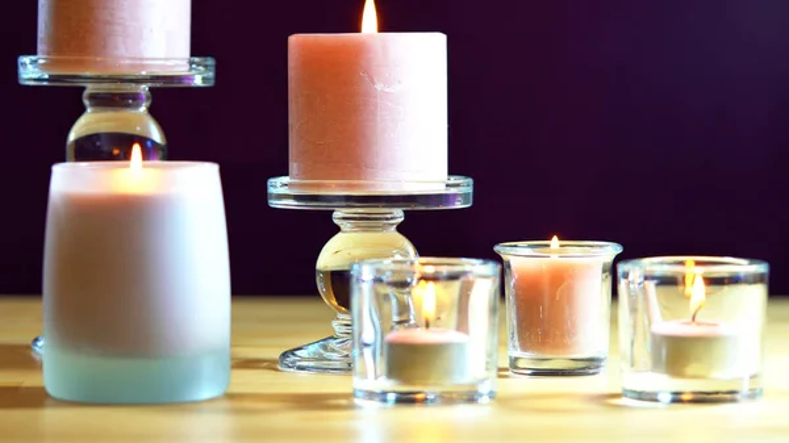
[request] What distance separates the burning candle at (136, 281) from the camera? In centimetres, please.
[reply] 101.3 centimetres
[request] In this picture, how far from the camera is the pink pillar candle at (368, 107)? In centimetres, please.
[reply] 109.2 centimetres
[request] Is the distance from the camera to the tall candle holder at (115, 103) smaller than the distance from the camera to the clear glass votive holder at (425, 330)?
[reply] no
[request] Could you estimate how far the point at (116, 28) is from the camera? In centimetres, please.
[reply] 114.5 centimetres
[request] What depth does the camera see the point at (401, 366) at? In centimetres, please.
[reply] 101.4 centimetres
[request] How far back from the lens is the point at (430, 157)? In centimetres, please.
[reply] 110.5 centimetres
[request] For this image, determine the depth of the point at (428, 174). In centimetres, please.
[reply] 110.3 centimetres
